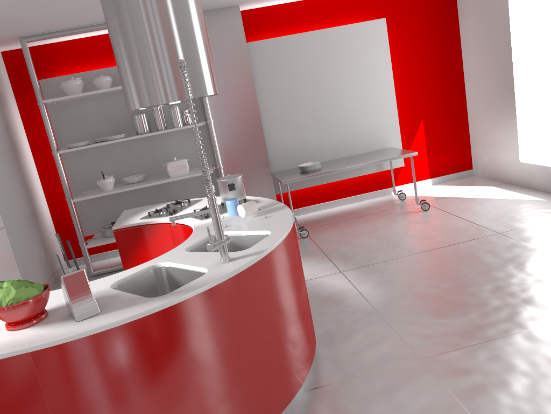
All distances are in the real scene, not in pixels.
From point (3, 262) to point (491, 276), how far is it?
4.10 meters

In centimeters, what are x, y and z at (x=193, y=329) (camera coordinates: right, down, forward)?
(-33, 49, 193)

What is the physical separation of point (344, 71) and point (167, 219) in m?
3.31

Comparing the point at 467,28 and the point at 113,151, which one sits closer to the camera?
the point at 113,151

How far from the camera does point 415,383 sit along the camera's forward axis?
2.49m

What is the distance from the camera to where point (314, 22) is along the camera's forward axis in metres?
5.83

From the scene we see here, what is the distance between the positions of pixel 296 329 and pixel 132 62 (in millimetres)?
1925

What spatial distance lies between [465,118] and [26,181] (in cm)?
548

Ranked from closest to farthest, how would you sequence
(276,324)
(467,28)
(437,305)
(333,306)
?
(276,324), (437,305), (333,306), (467,28)

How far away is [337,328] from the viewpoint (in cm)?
320

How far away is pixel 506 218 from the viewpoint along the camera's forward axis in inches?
183

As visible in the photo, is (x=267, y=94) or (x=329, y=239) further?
(x=267, y=94)

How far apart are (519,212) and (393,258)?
1.54 m

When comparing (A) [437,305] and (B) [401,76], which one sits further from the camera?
(B) [401,76]

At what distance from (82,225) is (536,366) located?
188 inches

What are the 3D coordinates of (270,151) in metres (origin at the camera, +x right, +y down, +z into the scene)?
(-0.06, -0.66, 5.75)

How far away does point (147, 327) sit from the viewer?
71.8 inches

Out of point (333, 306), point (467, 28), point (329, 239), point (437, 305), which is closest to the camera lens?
point (437, 305)

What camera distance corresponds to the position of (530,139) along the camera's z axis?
5.51 meters

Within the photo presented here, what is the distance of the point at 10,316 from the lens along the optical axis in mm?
1827

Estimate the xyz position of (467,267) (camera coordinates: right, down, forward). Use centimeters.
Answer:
(151, 47, 374)

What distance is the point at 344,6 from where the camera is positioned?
585cm

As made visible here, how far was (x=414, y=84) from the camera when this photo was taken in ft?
20.3
